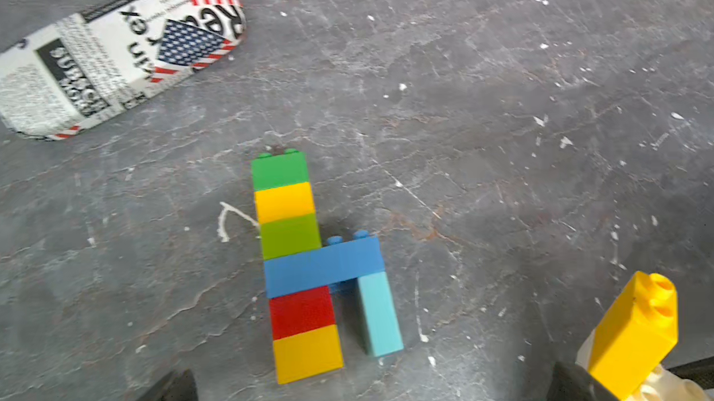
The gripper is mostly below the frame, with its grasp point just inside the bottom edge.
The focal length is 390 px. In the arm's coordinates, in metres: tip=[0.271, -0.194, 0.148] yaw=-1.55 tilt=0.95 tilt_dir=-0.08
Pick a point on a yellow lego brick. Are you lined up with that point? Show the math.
Yellow lego brick: pixel (308, 353)
Spot straight below the gripper: (341, 391)
Gap right in the picture ≈ -0.019 m
Gap up in the picture ≈ 0.016 m
Picture right, in the arm's axes = (cos(yaw), sin(yaw)) = (cos(-1.55), sin(-1.55)) = (0.021, -1.000)
Picture up, in the arm's axes = (-sin(yaw), cos(yaw)) = (1.000, 0.021)
Move = gap right × picture right + gap up × picture up = -0.019 × (0.021, -1.000) + 0.016 × (1.000, 0.021) = (0.016, 0.019) m
Target = tip + move = (0.271, -0.194) + (0.016, 0.019) = (0.287, -0.175) m
Length of the move = √(0.016² + 0.019²) = 0.025 m
Lined up (within 0.02 m)? 0.025 ≥ 0.02, so no
